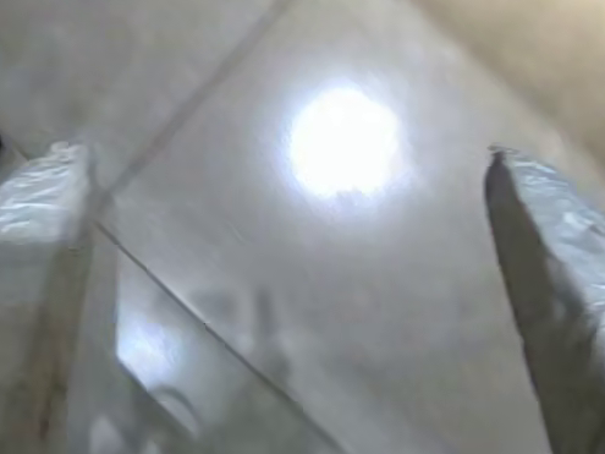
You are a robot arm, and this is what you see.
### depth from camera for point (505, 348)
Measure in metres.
0.703

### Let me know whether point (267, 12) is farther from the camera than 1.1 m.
no

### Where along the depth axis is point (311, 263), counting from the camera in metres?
0.658

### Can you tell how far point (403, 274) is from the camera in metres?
0.683

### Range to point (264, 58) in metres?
0.645

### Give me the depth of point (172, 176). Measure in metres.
0.647

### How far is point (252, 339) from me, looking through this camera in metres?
0.666

